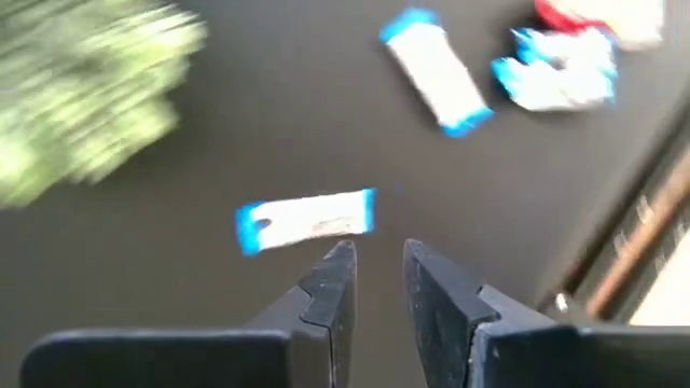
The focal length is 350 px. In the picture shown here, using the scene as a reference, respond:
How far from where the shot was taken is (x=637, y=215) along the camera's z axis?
31.9cm

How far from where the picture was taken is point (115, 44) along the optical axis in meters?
0.133

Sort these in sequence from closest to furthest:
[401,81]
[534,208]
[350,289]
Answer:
[350,289] < [401,81] < [534,208]

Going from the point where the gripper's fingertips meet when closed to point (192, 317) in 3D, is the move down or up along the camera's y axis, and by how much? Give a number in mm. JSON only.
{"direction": "down", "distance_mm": 70}

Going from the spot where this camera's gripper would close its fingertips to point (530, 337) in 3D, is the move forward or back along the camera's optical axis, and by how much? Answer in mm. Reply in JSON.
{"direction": "back", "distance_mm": 64}

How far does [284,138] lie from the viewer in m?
0.248

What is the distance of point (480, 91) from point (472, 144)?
0.043 m

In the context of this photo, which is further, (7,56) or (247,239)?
(247,239)

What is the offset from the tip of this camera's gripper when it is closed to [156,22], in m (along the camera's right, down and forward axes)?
(-0.094, -0.092, 0.039)

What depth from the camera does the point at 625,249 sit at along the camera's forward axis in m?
0.319

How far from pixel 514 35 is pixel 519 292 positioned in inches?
8.57

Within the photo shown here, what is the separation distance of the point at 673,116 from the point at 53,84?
0.450 m

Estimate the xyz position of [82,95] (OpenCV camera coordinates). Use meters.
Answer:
(-0.100, -0.036, 0.128)

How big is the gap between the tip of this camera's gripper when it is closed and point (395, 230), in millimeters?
169

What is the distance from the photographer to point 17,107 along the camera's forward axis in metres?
0.118

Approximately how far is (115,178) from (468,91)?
0.854 ft

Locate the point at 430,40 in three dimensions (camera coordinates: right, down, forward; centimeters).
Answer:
(5.8, -11.3, 25.6)

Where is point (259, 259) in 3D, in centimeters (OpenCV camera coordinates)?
(-6.7, 4.8, 25.6)

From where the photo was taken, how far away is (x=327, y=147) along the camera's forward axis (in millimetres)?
256

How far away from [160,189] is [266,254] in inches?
3.36

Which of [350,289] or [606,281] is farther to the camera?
[606,281]

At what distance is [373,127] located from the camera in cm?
26.2

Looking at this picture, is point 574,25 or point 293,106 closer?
point 293,106

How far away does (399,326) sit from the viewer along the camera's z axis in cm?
28.7

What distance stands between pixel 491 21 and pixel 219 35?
0.203 meters

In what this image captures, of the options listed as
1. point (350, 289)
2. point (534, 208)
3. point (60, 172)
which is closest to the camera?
point (350, 289)

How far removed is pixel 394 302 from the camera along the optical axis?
0.930 ft
